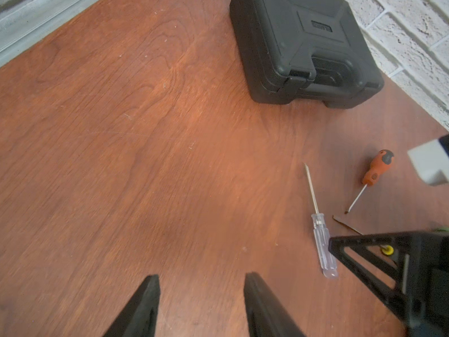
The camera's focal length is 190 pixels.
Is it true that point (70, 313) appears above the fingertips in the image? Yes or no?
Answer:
No
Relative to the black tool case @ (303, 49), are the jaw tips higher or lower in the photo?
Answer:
Lower
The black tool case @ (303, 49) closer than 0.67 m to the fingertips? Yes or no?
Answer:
Yes
